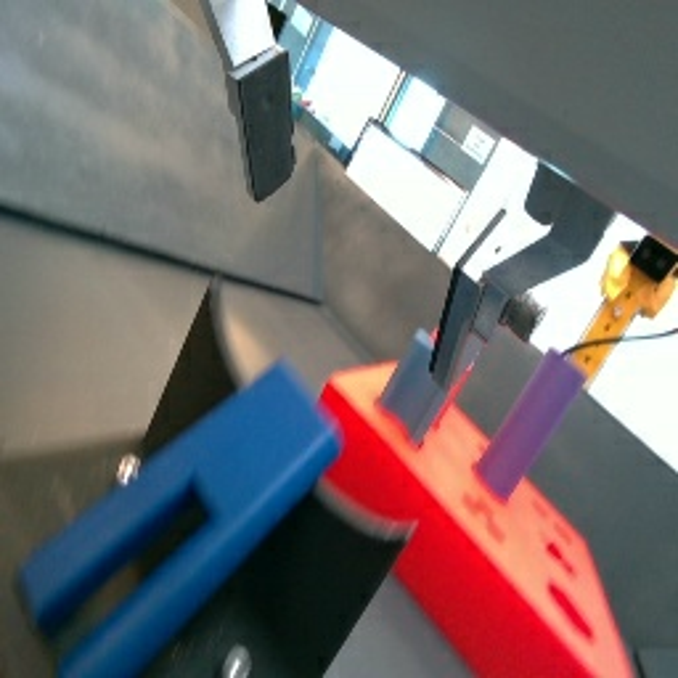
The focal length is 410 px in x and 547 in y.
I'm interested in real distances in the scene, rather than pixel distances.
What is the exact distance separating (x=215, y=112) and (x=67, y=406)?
348 mm

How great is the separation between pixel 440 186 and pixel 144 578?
8.309 ft

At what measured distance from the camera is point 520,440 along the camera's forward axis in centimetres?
32.6

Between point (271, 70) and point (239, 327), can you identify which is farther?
point (239, 327)

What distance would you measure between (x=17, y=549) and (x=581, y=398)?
55.0 cm

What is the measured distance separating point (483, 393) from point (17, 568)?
0.513 metres

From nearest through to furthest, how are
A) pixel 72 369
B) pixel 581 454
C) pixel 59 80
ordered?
pixel 72 369
pixel 59 80
pixel 581 454

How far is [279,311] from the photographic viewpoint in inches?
19.43

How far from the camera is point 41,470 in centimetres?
15.7

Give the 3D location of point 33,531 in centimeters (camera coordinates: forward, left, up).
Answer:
(14.0, 10.2, -4.9)

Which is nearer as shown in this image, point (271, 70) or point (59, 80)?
point (271, 70)

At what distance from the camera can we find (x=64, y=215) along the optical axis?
30.1 cm

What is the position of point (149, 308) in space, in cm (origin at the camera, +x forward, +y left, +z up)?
(30.8, 13.6, 1.7)

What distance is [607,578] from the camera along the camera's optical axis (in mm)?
463

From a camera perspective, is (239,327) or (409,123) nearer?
(239,327)

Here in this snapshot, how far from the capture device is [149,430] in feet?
0.676

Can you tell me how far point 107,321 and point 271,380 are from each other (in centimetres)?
15.4

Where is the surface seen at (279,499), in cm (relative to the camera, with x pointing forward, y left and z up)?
(14.4, 1.8, -4.2)

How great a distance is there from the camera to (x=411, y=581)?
0.864 feet

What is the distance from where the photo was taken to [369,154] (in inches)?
106.47

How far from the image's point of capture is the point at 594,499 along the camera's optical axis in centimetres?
48.1

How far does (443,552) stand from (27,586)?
0.214 m

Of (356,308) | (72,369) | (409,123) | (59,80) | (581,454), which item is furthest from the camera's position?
(409,123)
